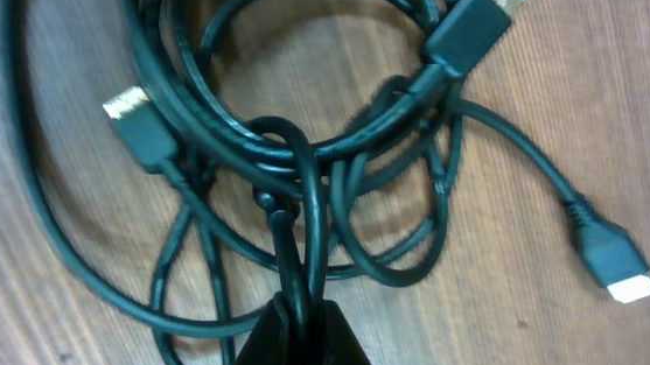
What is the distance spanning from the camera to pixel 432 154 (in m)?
0.15

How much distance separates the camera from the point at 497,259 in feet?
0.55

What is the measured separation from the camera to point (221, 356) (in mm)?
152

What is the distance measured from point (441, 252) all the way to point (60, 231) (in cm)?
14.9

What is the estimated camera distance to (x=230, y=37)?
0.13m

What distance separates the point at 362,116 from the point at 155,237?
0.09 meters

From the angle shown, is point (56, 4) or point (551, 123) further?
point (551, 123)

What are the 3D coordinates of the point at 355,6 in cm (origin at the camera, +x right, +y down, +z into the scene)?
(1.1, -6.6, 14.1)

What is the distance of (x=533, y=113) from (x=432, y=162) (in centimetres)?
5.0

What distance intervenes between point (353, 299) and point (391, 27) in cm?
10.9

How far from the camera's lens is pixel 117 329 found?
0.14 meters

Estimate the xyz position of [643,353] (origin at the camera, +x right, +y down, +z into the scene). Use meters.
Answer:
(0.154, 0.083, 0.192)

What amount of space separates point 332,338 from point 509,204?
0.405 feet

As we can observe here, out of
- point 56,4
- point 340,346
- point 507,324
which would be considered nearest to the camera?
point 340,346

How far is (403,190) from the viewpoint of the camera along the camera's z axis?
15.6 cm

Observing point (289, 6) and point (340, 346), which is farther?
point (289, 6)

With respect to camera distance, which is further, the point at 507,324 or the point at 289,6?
the point at 507,324

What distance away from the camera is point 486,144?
15.9cm

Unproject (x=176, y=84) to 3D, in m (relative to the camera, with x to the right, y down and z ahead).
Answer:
(-0.047, -0.031, 0.117)

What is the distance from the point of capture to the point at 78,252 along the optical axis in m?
0.14

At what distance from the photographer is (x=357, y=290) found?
0.521 feet

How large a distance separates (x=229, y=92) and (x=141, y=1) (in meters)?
0.04

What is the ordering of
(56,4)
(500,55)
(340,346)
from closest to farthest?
(340,346)
(56,4)
(500,55)
